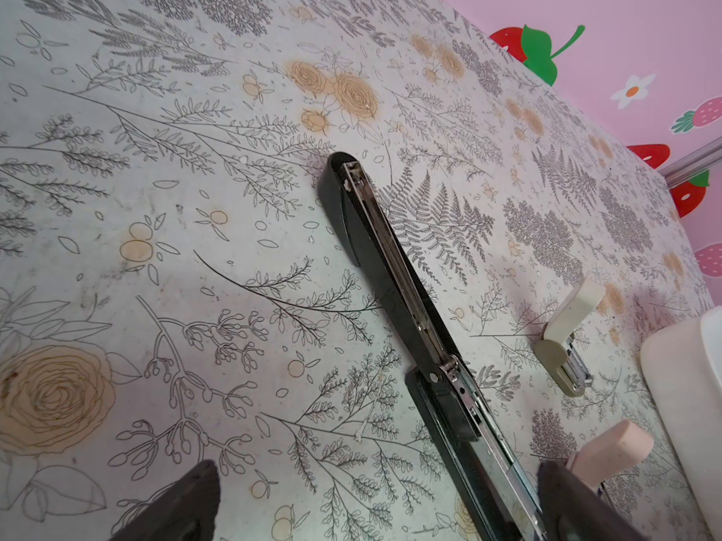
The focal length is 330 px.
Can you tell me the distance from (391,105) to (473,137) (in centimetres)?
10.5

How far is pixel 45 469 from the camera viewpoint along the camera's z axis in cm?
12.5

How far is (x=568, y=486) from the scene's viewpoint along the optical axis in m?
0.074

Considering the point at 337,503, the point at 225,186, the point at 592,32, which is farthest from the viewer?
the point at 592,32

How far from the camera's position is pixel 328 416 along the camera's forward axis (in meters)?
0.177

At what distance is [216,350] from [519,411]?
8.72 inches

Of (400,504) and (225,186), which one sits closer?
(400,504)

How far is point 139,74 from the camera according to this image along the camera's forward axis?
0.663 feet

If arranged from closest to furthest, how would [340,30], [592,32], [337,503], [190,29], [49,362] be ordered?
1. [49,362]
2. [337,503]
3. [190,29]
4. [340,30]
5. [592,32]

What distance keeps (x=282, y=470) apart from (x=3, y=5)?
257mm

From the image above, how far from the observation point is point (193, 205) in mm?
188

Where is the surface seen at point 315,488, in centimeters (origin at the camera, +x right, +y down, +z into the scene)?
(-2.3, 10.3, 16.2)

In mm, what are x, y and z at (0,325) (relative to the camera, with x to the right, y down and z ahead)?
(-140, 20, 136)

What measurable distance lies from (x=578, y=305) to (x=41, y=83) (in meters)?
0.340

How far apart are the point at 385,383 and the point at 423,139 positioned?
21.5 centimetres

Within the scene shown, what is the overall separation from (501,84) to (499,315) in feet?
1.046

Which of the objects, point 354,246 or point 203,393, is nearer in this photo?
point 203,393

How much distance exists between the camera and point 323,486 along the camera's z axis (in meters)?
0.164

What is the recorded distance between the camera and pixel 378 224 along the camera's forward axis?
0.206 meters

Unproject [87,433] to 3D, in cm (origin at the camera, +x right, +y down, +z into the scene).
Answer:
(-10.9, 6.1, 13.4)

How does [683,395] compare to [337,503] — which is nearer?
[337,503]

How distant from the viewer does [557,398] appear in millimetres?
269

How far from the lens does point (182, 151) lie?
19.6 cm
